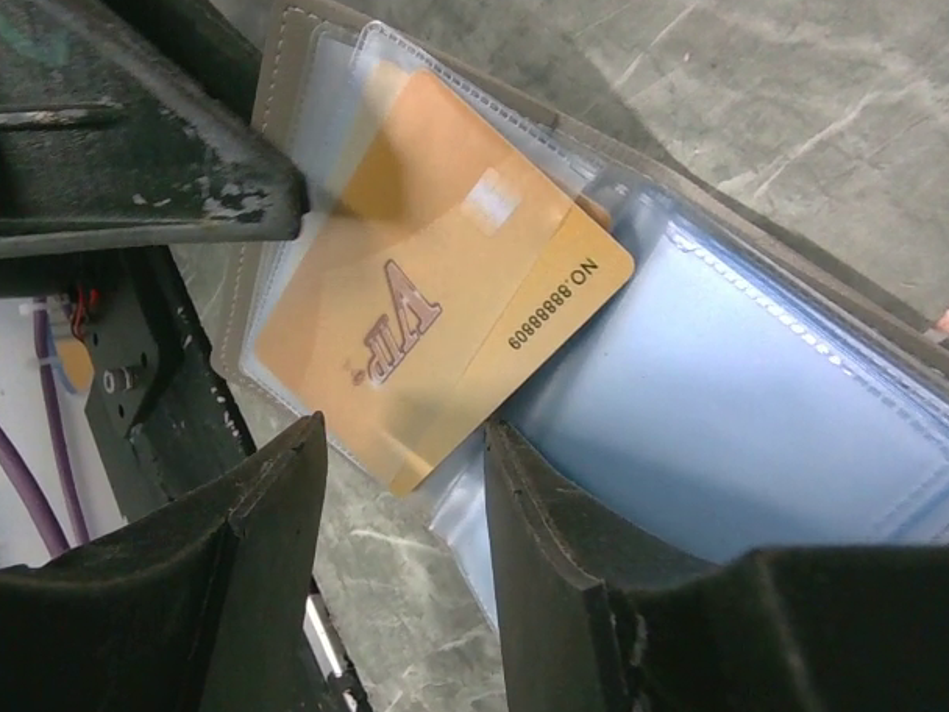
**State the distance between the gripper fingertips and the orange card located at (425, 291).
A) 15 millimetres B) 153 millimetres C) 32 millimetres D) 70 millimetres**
C

